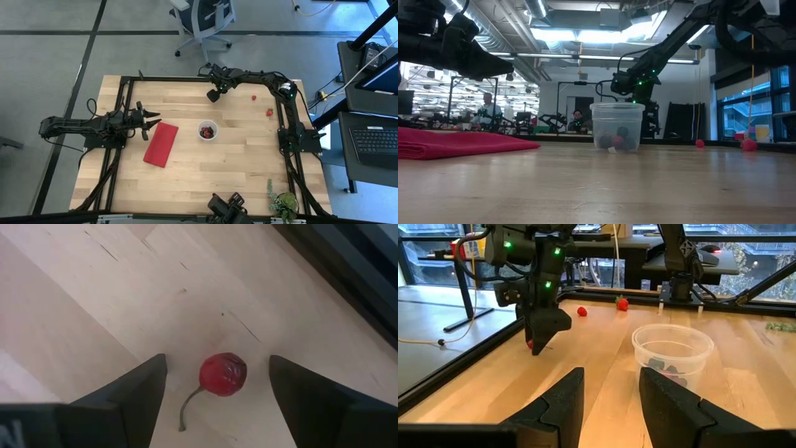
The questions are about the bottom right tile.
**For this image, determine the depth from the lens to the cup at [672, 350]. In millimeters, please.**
385 mm

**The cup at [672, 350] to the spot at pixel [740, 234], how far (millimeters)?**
2958 mm

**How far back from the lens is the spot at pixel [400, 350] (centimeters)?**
191 cm

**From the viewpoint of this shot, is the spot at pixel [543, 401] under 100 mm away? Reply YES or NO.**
YES

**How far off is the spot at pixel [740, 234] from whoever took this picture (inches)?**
106 in

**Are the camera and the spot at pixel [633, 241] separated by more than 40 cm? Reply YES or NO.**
YES

